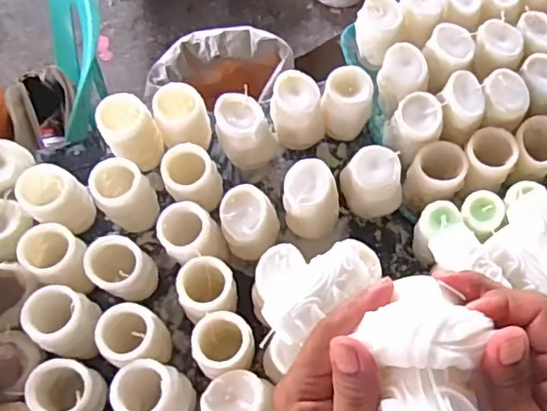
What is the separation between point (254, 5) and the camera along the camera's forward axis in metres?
1.778

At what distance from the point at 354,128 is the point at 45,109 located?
0.672m

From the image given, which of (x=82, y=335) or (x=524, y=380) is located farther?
(x=82, y=335)

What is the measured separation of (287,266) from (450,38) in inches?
15.04

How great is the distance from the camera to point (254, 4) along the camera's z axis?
5.830 ft

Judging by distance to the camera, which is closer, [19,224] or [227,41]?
[19,224]

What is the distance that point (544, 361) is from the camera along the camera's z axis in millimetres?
288

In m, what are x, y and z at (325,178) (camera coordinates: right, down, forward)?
(0.063, -0.033, 0.677)

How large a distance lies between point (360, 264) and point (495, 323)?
301 millimetres

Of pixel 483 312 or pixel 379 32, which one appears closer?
pixel 483 312

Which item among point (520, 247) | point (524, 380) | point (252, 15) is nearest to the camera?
point (524, 380)

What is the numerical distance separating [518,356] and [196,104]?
0.545 meters

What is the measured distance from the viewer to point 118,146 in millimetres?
740

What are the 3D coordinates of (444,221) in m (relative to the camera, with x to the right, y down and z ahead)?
(0.198, 0.018, 0.637)

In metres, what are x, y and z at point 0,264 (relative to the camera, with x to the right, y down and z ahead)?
(-0.309, 0.066, 0.697)

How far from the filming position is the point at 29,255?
2.252 feet

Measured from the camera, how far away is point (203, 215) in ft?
2.196

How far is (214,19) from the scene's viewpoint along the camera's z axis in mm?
1758

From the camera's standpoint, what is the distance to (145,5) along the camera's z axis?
1827 millimetres

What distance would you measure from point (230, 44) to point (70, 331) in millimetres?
639

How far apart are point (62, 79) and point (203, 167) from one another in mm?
563

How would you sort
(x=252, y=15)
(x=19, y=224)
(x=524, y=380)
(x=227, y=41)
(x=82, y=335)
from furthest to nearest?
(x=252, y=15), (x=227, y=41), (x=19, y=224), (x=82, y=335), (x=524, y=380)

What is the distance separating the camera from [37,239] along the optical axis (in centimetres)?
69.1
